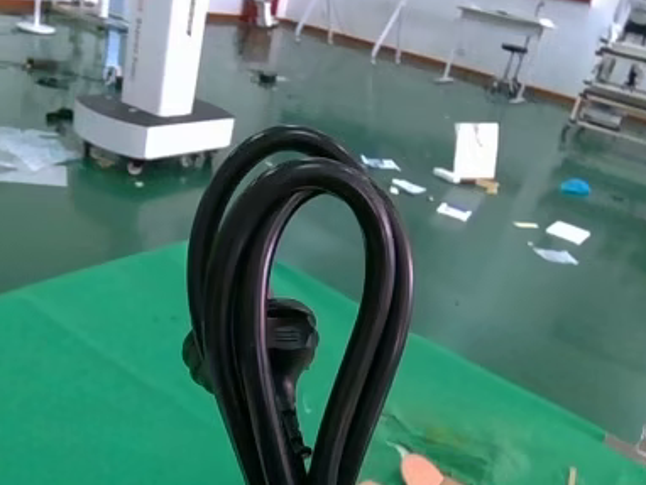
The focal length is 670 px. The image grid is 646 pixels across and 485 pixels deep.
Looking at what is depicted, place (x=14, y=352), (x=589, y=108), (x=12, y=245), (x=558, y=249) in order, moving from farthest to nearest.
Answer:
(x=589, y=108)
(x=558, y=249)
(x=12, y=245)
(x=14, y=352)

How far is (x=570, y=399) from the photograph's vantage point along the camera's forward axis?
2.20m

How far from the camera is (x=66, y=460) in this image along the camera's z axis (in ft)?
1.49

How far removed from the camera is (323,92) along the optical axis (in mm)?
5653

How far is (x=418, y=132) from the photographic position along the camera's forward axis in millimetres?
5042

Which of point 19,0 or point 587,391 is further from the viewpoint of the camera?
point 19,0

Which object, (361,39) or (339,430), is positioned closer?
(339,430)

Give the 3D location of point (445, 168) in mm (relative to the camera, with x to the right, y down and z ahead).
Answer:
(775, -468, 4372)

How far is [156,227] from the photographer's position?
2.65 m

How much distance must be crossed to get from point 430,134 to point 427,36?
9.660 ft

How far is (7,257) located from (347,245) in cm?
139.5

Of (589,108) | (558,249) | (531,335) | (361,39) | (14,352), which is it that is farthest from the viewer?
(361,39)

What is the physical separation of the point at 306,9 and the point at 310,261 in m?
5.89

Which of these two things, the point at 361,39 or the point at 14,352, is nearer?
the point at 14,352

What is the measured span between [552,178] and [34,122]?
3.32 m

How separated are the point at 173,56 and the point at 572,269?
2096 millimetres

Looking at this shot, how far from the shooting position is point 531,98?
7.40 meters

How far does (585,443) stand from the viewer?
622mm

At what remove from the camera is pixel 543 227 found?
3.71 metres

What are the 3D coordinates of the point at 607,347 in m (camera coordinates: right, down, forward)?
(1.088, 0.406, 2.602)

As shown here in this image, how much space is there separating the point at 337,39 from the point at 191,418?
25.833ft

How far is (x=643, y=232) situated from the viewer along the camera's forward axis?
401.8cm

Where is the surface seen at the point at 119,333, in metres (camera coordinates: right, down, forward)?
(-0.194, 0.087, 0.614)
